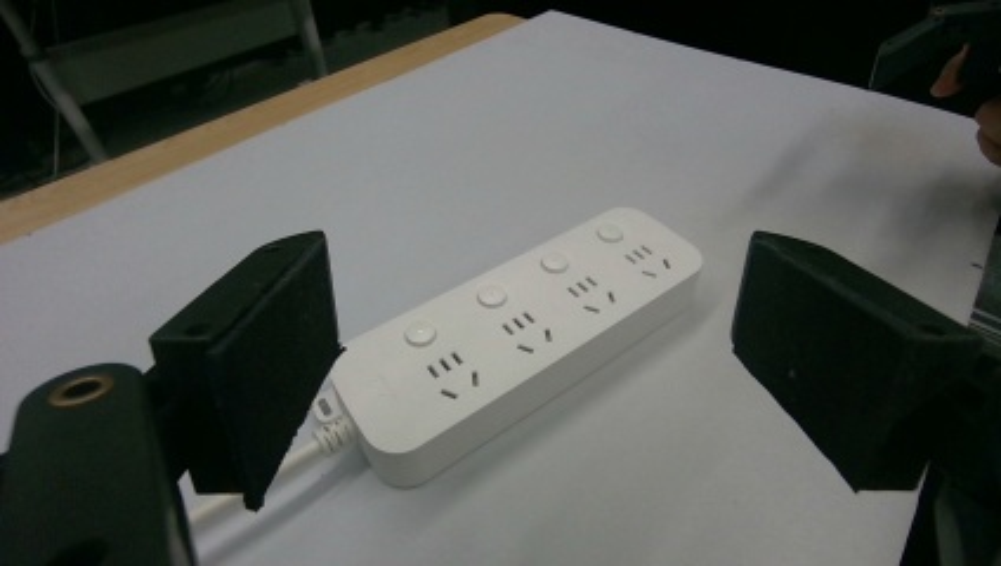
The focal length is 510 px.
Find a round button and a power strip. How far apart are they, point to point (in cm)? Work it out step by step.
Round button: pixel (421, 333), depth ≈ 24.8 cm
Power strip: pixel (440, 378), depth ≈ 23.2 cm
Difference across the image ≈ 2.2 cm
Depth difference = 24.8 - 23.2 = 1.6 cm
Straight-line distance = sqrt(difference across the image^2 + depth difference^2) = sqrt(2.2^2 + 1.6^2) = 2.7 cm
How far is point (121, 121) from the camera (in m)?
1.592
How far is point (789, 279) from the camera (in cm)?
8.7
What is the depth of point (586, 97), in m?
0.495
